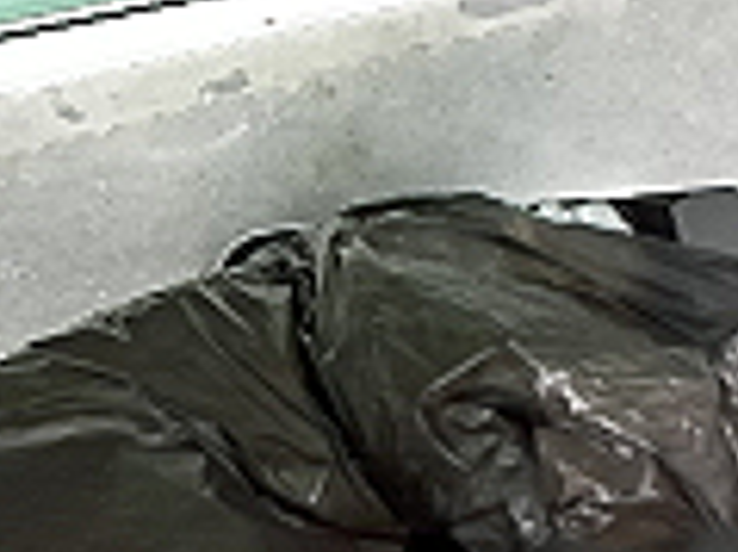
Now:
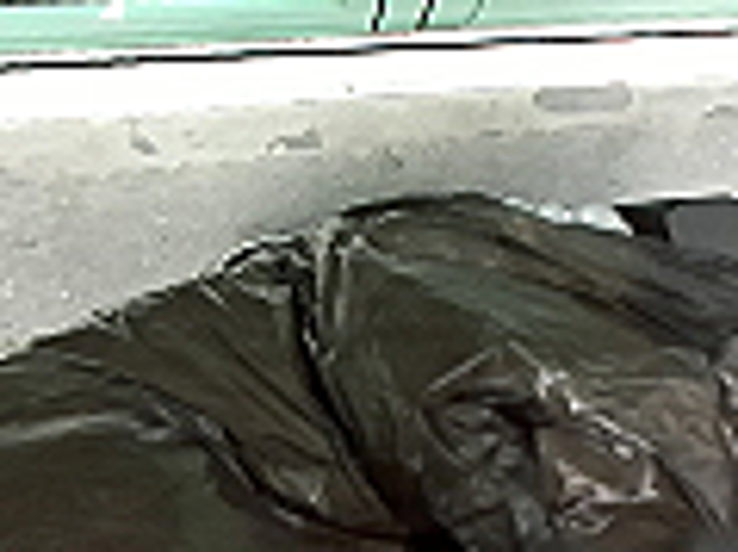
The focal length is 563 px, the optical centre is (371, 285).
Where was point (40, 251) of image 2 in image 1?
out of view
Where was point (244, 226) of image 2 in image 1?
[189, 176]
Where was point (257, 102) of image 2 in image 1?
[178, 51]
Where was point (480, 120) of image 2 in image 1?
[408, 36]
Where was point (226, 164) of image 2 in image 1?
[157, 118]
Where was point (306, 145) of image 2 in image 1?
[237, 86]
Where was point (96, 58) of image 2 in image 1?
[4, 31]
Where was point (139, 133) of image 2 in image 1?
[64, 102]
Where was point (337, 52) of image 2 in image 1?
out of view
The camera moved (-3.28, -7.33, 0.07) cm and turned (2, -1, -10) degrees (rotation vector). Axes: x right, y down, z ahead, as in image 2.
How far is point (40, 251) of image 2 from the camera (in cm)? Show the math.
Same point in image 1: out of view, so can't triangulate
Depth by eye: about 67.7 cm
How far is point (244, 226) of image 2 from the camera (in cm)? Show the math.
Same point in image 1: (189, 176)
Lens distortion: small
With the camera's turn undone = (189, 176) rotated by (-2, 1, 10) degrees = (221, 168)
Disparity in y = 168 - 226 = -58 px
Pixels from centre = 168 - 285 = -117 px
Depth = (focal length * move down - pixels from centre * move ahead) / disparity = (563 * (-7.33) - (-117) * 0.07) / (-58) = (-4126.79 - (-8.19)) / (-58) = -4118.6 / (-58) = 71.0 cm
